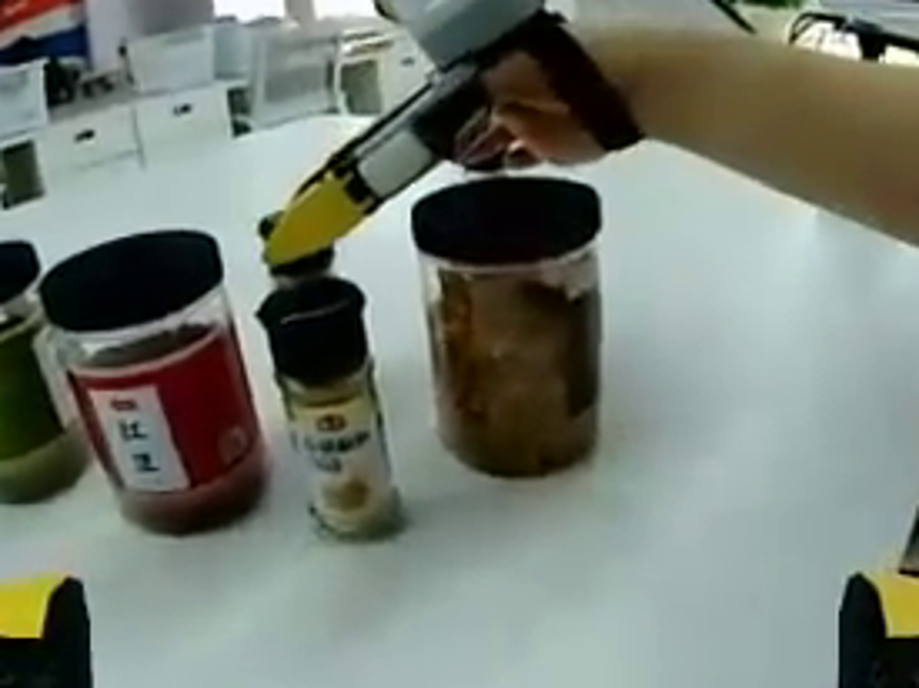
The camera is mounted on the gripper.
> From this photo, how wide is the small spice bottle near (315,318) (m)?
Roughly 0.036 m
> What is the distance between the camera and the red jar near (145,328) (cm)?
Roughly 25.6 cm
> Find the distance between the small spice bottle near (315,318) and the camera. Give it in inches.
Roughly 9.9 in
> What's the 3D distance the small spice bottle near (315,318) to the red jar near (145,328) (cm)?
Roughly 7.1 cm
